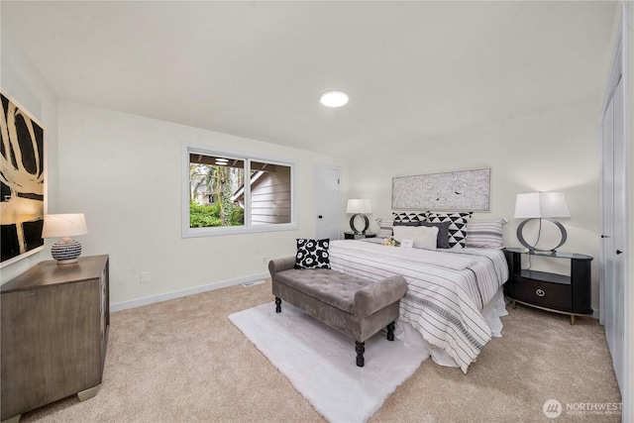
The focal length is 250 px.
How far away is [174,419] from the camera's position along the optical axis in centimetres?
139

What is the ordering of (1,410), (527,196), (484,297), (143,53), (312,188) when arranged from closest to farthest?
(1,410) → (143,53) → (484,297) → (527,196) → (312,188)

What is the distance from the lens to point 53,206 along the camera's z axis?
7.77 ft

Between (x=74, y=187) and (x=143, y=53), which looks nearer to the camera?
(x=143, y=53)

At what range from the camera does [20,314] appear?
1.37m

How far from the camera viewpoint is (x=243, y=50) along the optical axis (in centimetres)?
174

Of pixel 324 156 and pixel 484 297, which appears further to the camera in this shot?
pixel 324 156

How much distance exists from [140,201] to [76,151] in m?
0.74

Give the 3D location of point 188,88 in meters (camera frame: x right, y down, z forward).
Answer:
(-1.17, -1.12, 2.27)

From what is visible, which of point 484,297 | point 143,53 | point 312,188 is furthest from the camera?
point 312,188

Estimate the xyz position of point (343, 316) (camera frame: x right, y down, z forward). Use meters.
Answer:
(0.20, 0.82, 1.94)

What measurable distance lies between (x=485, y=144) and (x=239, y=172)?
355 cm

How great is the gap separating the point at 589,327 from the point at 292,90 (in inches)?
141

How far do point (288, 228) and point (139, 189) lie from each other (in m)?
2.22

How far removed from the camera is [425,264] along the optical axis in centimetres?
233

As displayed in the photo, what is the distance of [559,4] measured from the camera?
4.53 feet

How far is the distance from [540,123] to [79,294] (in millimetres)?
4578

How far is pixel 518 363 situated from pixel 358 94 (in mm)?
2566

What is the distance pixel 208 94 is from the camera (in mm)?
2389

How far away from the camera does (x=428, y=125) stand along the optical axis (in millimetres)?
3254

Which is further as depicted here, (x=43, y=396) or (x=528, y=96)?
(x=528, y=96)

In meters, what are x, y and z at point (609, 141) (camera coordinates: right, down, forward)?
(2.43, -0.58, 2.07)

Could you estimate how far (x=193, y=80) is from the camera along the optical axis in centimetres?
214
